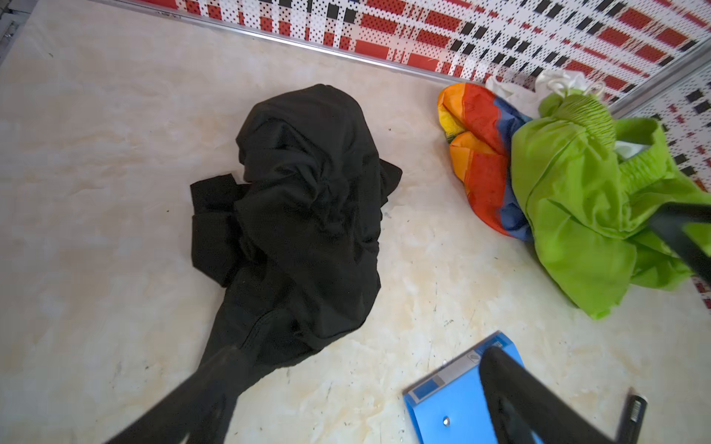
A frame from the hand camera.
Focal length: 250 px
the blue board at (461, 407) forward offset from the jaw tips along the approach axis: 93 mm.
lateral correction for the blue board at (461, 407): Right.
